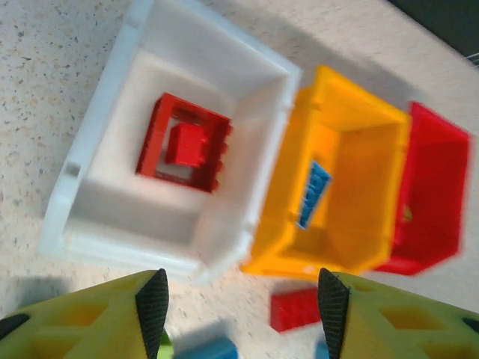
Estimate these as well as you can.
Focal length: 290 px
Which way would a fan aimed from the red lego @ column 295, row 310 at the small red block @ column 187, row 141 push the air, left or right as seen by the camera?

left

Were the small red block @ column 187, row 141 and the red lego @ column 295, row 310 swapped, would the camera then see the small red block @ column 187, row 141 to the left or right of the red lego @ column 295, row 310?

right

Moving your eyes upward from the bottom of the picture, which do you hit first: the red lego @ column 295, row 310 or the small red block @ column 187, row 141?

the red lego

